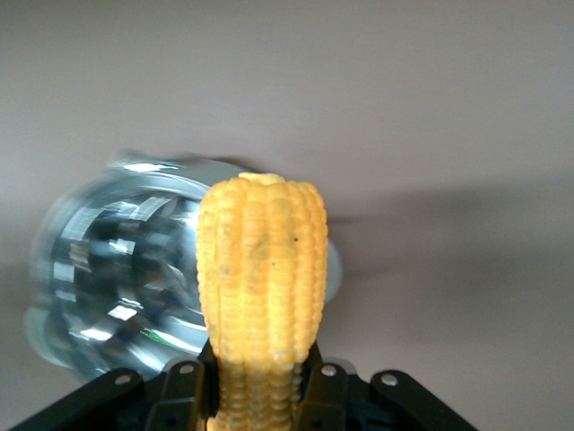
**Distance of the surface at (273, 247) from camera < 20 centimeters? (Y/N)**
Y

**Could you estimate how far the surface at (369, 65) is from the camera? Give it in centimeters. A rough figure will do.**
around 35 centimeters

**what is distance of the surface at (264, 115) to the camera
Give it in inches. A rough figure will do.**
around 15 inches

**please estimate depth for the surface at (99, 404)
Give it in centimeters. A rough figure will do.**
around 10 centimeters

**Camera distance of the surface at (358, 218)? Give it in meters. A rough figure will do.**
around 0.38 meters

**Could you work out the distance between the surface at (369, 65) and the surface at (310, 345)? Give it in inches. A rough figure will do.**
around 12 inches

